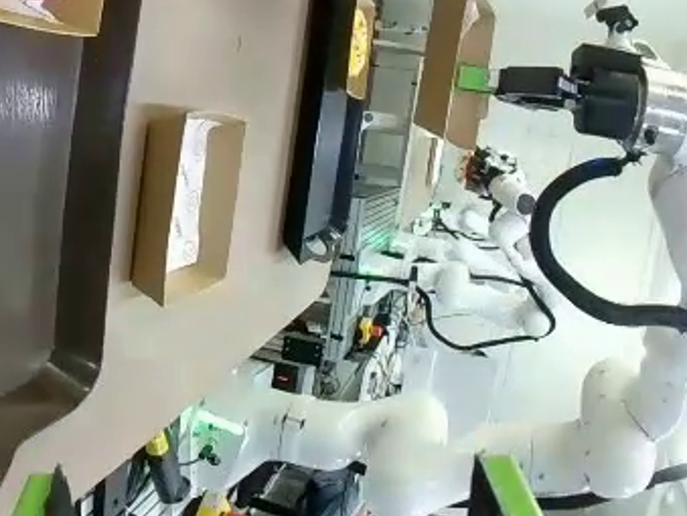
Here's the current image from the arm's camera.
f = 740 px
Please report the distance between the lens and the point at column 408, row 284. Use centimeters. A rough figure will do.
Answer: 293cm
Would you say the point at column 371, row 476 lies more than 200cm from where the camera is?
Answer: nope
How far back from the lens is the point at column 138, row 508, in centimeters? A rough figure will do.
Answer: 97cm
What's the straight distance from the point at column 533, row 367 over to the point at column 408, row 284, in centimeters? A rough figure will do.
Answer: 135cm
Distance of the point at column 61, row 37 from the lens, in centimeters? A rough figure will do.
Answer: 37cm
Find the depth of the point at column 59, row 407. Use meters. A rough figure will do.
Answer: 0.41m
